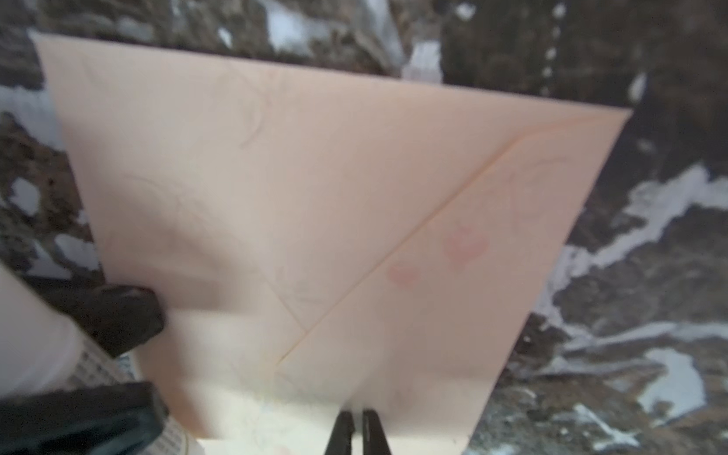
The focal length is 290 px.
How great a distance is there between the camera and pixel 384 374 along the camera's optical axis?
0.273ft

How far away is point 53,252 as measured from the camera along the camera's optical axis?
0.078 metres

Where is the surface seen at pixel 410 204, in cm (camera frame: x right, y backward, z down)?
(1.0, -6.3, -0.4)

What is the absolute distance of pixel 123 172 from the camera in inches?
2.60

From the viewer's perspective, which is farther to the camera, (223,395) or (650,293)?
(223,395)

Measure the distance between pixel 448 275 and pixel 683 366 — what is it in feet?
0.221

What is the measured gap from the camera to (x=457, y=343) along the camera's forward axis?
0.254 ft

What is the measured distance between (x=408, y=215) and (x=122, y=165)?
0.214 feet

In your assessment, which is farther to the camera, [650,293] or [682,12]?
[650,293]

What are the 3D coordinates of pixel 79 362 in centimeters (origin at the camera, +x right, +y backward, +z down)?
(-5.6, -5.5, 2.5)

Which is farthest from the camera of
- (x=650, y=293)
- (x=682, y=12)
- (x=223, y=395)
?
(x=223, y=395)

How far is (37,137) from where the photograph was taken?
0.066 m

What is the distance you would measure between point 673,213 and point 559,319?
0.031m

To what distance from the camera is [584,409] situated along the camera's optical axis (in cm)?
8.6

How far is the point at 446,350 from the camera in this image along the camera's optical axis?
7.9cm

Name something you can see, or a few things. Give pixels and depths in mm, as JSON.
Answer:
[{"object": "white glue stick", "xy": [5, 327], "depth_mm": 46}]

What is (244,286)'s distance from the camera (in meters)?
0.075

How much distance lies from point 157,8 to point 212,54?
0.038 feet
